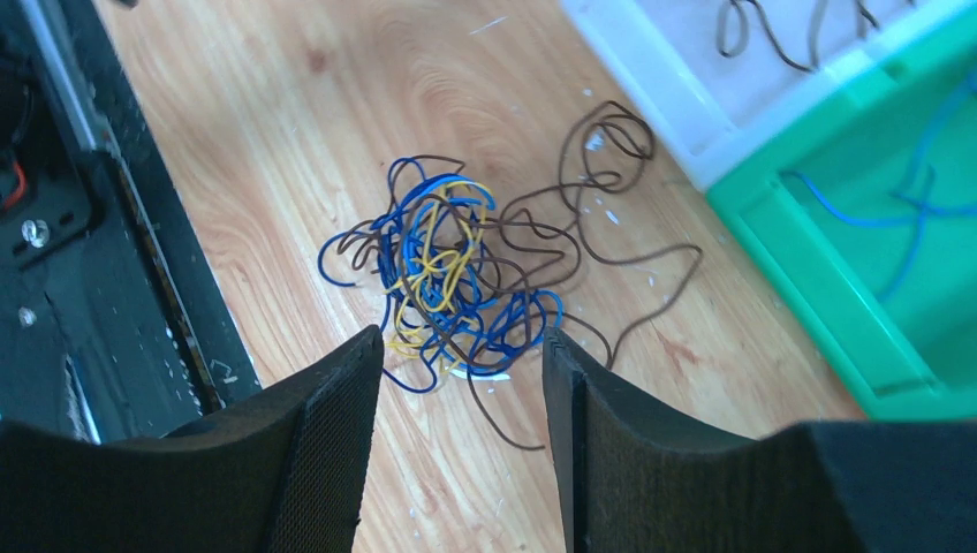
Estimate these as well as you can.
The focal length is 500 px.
gripper lateral delta to the green plastic bin at (796, 289) (centimeters) ... 13.6 to the right
the green plastic bin at (796, 289) distance from lens (centimeters) ... 20.5
